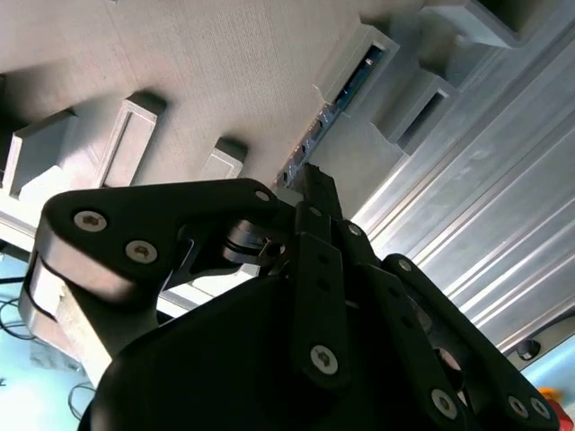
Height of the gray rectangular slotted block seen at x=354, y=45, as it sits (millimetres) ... 27
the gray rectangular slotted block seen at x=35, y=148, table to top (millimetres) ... 37
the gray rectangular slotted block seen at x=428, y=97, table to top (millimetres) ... 27
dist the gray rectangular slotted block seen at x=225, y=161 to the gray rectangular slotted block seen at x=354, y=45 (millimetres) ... 82
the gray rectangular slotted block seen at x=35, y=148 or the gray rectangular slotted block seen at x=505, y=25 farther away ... gray rectangular slotted block seen at x=35, y=148
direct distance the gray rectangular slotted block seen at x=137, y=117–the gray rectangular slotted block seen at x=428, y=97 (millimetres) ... 135
